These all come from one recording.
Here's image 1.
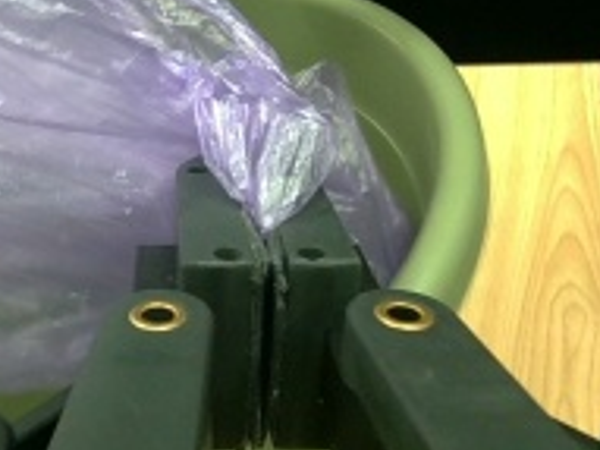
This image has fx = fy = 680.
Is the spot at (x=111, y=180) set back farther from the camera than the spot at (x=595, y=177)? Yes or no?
no
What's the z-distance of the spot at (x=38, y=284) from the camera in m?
~0.117 meters
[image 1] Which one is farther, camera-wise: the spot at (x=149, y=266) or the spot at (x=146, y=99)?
the spot at (x=146, y=99)
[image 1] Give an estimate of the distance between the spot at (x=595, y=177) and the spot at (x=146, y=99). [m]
~0.357 meters
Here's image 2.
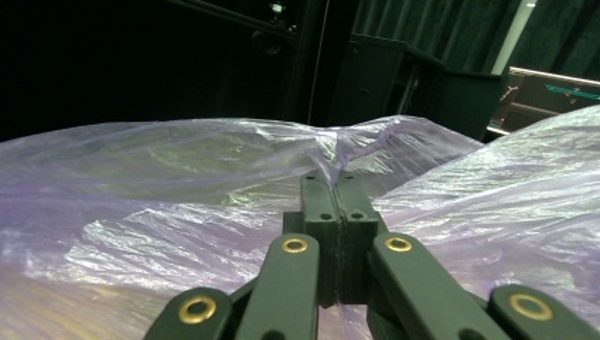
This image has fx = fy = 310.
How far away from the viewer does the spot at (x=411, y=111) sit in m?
~2.046 meters
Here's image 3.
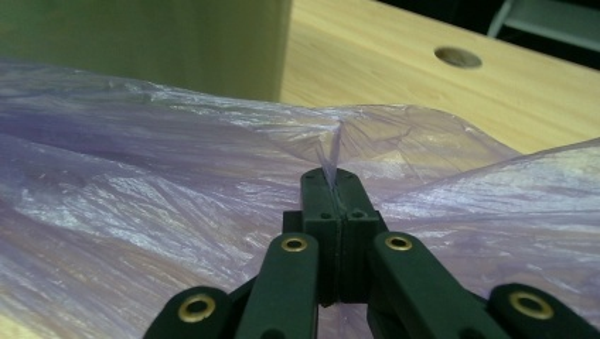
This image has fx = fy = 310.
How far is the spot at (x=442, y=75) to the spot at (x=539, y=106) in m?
~0.086 meters
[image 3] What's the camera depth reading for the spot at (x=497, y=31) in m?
~1.558 meters
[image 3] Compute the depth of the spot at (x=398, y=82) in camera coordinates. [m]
~0.278 meters
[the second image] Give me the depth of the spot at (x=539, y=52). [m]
~1.694 meters
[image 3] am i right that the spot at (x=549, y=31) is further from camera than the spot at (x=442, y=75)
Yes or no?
yes
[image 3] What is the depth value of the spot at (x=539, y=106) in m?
~0.268 meters
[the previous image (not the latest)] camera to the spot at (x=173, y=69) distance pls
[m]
~1.302 meters
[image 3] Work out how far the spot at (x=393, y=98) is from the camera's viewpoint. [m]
~0.260 meters
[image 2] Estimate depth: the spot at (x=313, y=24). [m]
~1.469 meters
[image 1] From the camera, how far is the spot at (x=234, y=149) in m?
~0.110 meters
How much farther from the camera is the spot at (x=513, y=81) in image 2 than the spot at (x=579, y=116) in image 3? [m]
1.294 meters
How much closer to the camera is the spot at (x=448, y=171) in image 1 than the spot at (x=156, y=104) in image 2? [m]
1.180 meters
